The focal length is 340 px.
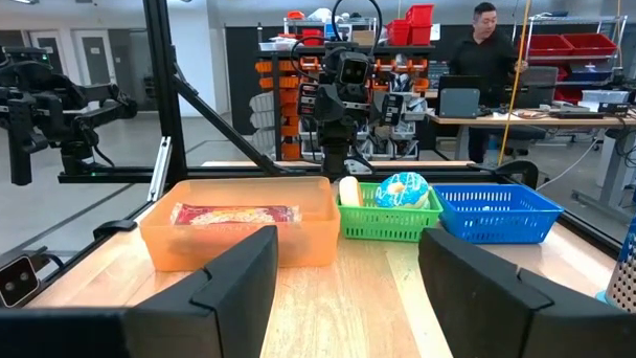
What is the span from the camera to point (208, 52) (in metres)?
4.867

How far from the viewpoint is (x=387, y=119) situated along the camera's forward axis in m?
0.591

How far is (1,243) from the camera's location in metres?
2.186

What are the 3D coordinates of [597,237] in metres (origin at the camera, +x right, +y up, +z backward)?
(0.396, -0.082, -0.476)

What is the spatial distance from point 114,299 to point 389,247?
1.155ft

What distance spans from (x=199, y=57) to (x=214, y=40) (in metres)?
0.332

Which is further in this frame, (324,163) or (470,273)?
(324,163)

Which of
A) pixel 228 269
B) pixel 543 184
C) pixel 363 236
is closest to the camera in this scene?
pixel 228 269

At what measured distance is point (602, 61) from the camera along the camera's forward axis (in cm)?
373.4

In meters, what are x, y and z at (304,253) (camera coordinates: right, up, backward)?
(-0.017, -0.095, -0.427)

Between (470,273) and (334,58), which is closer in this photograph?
(470,273)

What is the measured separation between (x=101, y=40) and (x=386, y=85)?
15.337 feet

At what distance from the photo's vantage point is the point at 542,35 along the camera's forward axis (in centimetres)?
398.6

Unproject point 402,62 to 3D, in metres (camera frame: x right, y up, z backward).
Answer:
(0.538, 0.746, -2.159)

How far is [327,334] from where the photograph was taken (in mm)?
323

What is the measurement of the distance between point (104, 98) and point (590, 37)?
5.049 meters

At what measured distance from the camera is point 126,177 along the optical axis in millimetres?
765

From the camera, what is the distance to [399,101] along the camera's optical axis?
58.6 cm

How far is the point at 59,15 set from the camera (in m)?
4.642

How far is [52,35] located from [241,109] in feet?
10.418

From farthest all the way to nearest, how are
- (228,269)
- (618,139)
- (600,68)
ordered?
(600,68) → (618,139) → (228,269)

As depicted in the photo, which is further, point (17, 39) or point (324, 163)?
point (17, 39)

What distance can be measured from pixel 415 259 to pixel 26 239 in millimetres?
2792
